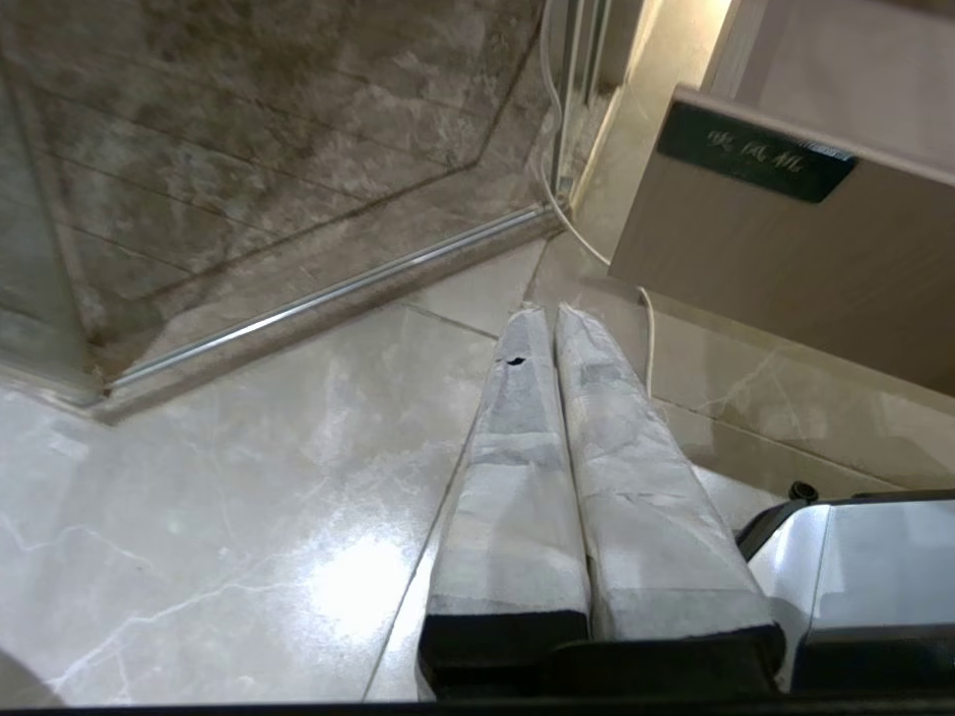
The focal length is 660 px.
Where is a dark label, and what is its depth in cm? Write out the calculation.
Position in the image: (756, 153)
Endpoints: (663, 125), (841, 183)
Size in pixels = √((841 − 663)² + (183 − 125)²) = 187 px
True size ≈ 9.8 cm
Depth = focal length × true size / size in pixels = 660 × 9.8 / 187 = 34.6 cm
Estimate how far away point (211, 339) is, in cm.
72.4
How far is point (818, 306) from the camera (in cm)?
48.1
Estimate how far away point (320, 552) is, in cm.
69.7
